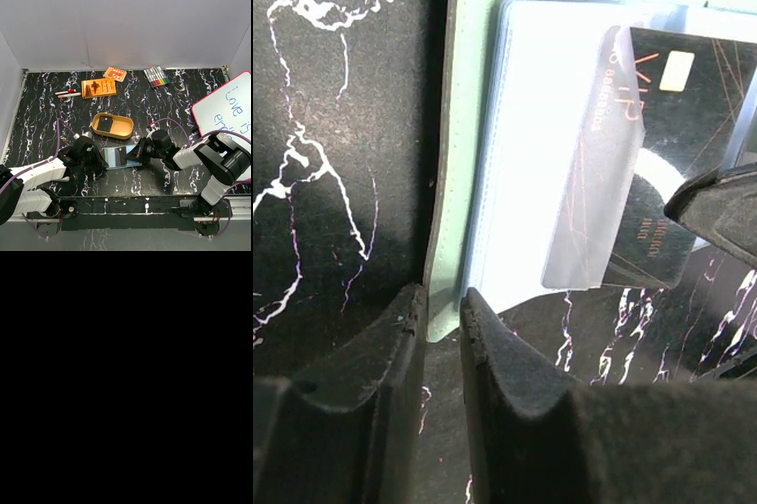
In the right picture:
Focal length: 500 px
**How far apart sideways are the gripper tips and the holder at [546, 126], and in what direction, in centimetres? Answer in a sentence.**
The left-right offset of the holder at [546, 126] with respect to the end effector is 2.9 centimetres right.

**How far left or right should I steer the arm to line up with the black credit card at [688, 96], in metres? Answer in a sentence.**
The TCP must translate sideways to align with the black credit card at [688, 96], by 0.075 metres right.

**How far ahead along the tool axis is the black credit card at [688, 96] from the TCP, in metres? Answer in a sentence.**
In the gripper's forward direction, the gap from the tips to the black credit card at [688, 96] measures 0.046 metres.

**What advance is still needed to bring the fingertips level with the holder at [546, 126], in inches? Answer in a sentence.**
The along-axis distance from the fingertips to the holder at [546, 126] works out to 1.1 inches.

